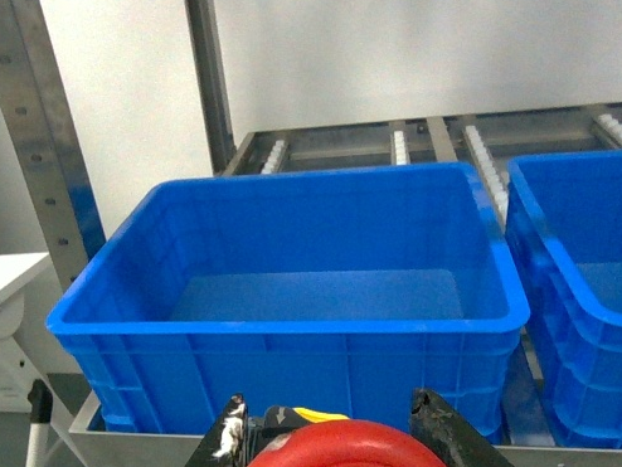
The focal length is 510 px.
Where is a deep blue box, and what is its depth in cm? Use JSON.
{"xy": [335, 292], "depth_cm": 68.7}
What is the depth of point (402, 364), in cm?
40.9
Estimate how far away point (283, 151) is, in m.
1.169
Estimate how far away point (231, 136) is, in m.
1.097
